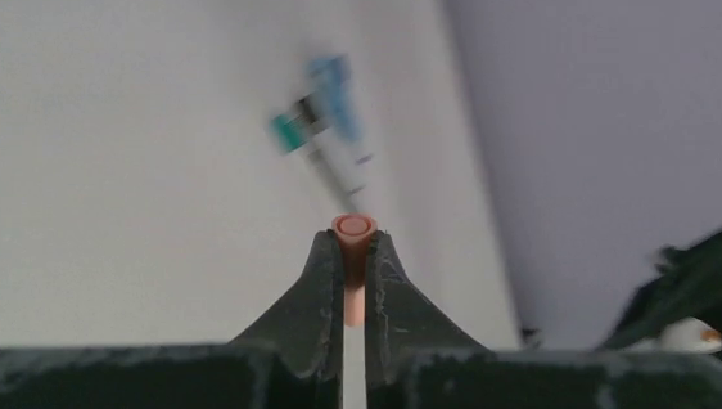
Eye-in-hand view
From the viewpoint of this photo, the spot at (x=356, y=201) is 530 mm away.
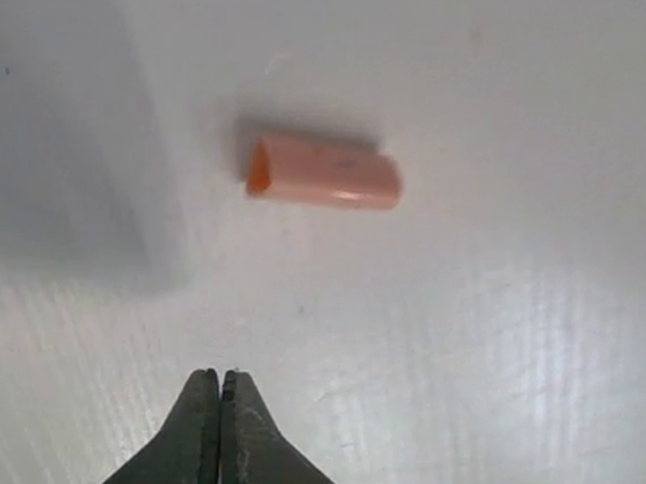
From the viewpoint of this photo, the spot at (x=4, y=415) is 159 mm away.
